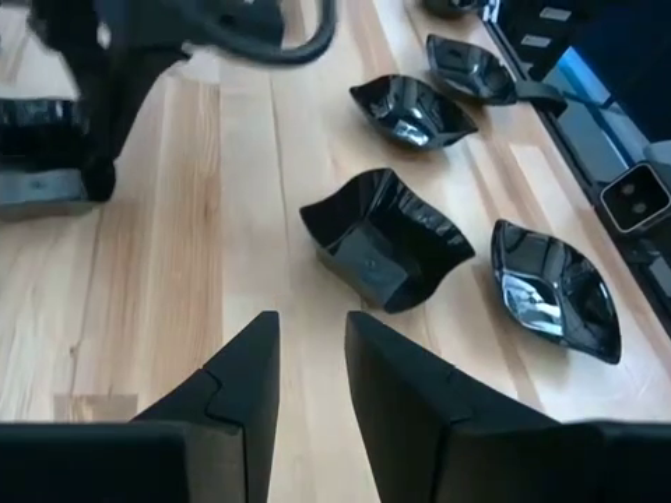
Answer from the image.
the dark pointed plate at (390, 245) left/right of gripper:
right
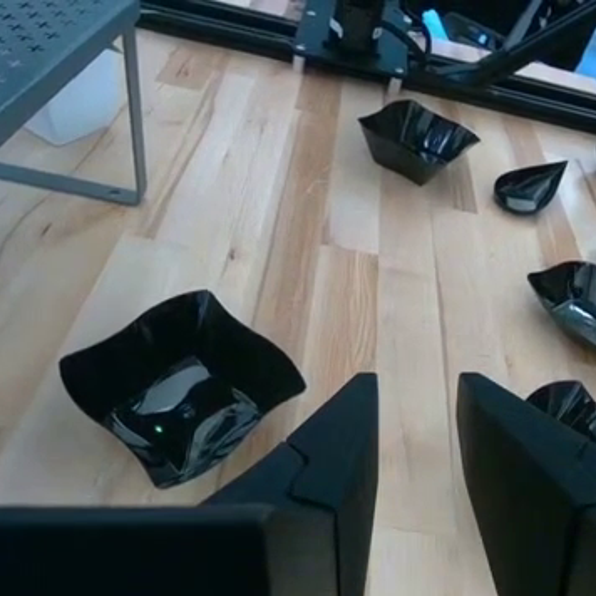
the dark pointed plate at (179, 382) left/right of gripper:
left
